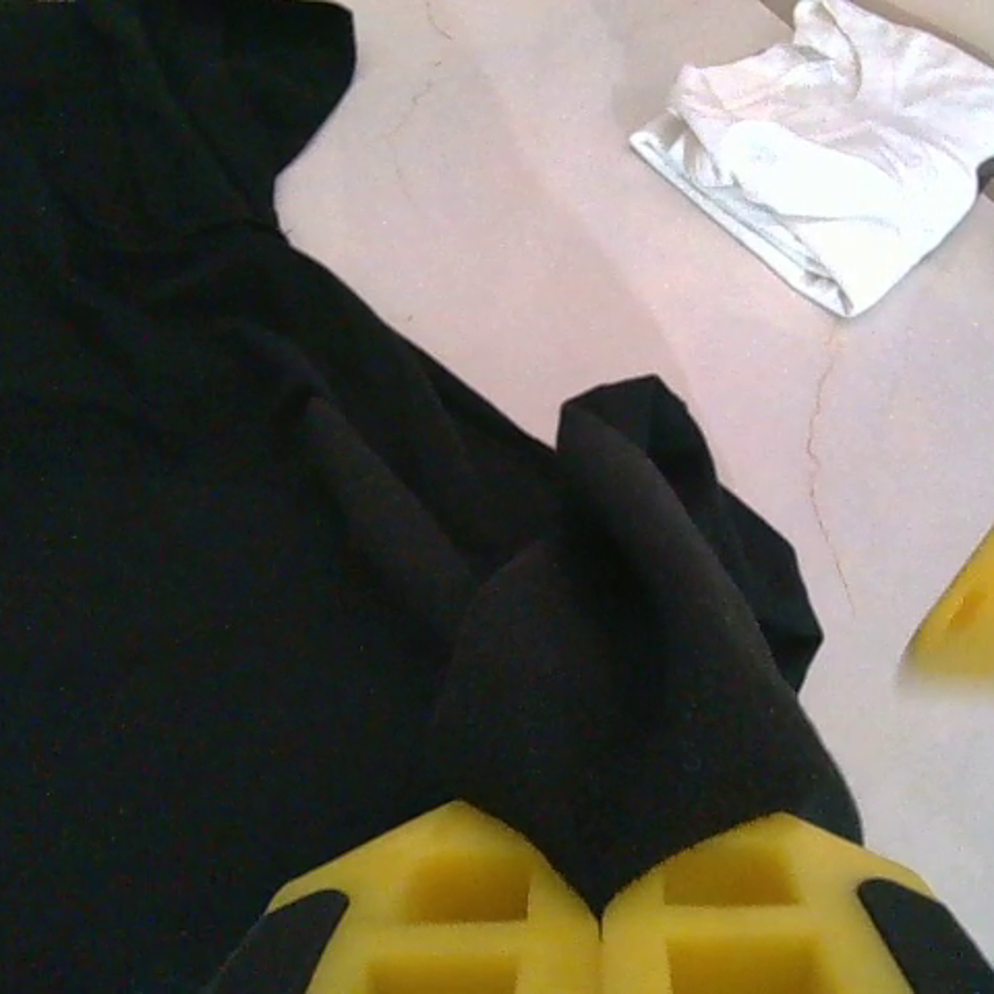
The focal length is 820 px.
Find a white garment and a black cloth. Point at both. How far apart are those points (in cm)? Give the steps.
White garment: at (835, 145), depth: about 43.2 cm
Black cloth: at (270, 599), depth: about 31.0 cm
Offset across the image: about 33.9 cm
Depth offset = 43.2 - 31.0 = 12.2 cm
Total distance = sqrt(offset across the image^2 + depth offset^2) = sqrt(33.9^2 + 12.2^2) = 36.0 cm
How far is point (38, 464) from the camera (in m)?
0.315
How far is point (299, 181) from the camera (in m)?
0.414
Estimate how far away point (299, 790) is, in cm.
28.2
